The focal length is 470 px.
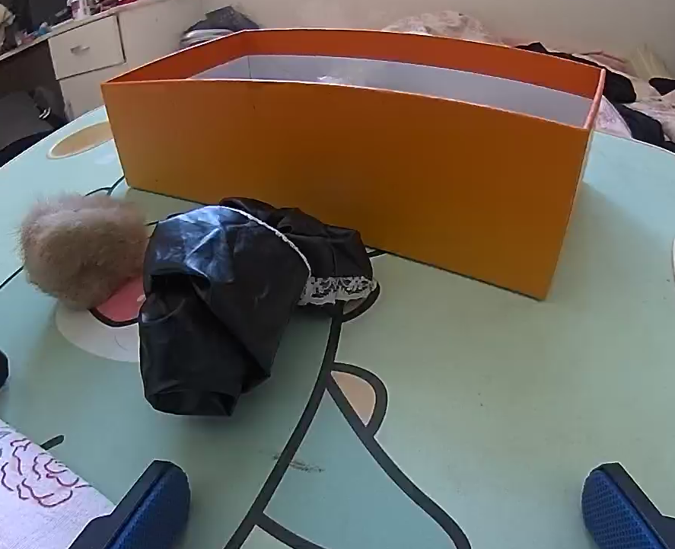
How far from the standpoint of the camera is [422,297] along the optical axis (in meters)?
0.167

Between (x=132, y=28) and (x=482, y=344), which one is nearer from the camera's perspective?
(x=482, y=344)

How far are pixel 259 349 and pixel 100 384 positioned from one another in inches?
2.63

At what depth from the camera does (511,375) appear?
0.136 metres

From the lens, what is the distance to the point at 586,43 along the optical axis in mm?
923

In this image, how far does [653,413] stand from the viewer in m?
0.118

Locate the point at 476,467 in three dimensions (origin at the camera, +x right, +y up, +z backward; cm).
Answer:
(3.6, -5.0, -11.2)

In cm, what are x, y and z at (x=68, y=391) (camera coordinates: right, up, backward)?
(-9.3, -3.7, -13.9)

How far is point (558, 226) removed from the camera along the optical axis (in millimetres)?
139

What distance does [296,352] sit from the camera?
0.149m

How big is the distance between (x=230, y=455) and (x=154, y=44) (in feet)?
4.361

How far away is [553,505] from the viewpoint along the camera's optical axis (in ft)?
0.328

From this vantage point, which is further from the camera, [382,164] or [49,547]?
[382,164]

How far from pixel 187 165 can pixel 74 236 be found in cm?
7.9

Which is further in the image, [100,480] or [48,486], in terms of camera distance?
[100,480]

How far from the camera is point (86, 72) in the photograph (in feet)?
3.731

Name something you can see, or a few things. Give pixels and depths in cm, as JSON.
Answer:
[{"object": "orange box", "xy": [357, 152], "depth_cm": 16.5}, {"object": "beige fluffy ball", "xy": [83, 247], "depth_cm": 15.2}, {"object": "mint green lap table", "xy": [539, 434], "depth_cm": 11.8}]

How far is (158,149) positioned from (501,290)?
173 millimetres
